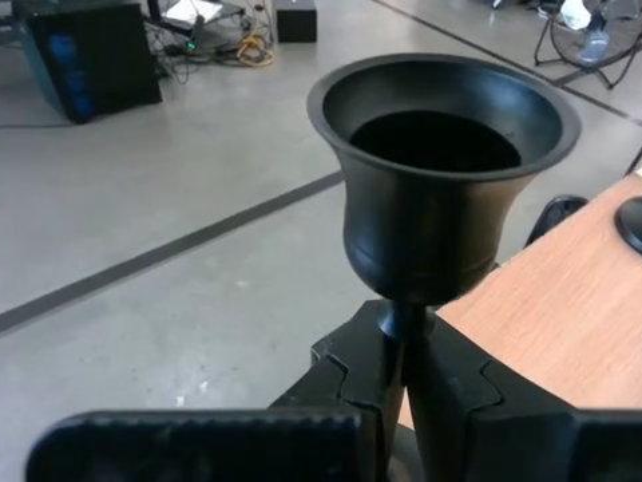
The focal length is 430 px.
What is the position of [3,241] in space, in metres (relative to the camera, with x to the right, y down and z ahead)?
(-1.198, 0.003, 1.727)

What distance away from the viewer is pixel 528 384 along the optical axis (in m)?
0.063

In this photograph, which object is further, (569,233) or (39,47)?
(39,47)

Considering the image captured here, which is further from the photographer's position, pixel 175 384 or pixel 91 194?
pixel 91 194

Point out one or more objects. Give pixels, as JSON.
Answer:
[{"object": "black candle stick holder", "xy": [439, 174]}]

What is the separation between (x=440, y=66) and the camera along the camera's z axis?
0.278 ft

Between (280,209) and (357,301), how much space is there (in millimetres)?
577

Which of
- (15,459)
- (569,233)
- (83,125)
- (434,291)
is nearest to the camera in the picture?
(434,291)

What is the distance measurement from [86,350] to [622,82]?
132.77 inches

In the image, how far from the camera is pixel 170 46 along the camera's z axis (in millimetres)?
2889

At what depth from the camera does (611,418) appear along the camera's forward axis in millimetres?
33

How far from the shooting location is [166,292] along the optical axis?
5.026 feet

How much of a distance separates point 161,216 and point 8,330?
2.090 feet

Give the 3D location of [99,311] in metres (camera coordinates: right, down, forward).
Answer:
(-0.727, 0.233, 1.483)

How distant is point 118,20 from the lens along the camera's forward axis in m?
2.205

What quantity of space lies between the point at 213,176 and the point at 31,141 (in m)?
0.956

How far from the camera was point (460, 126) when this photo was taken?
0.087 metres

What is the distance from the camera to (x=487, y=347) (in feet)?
0.724
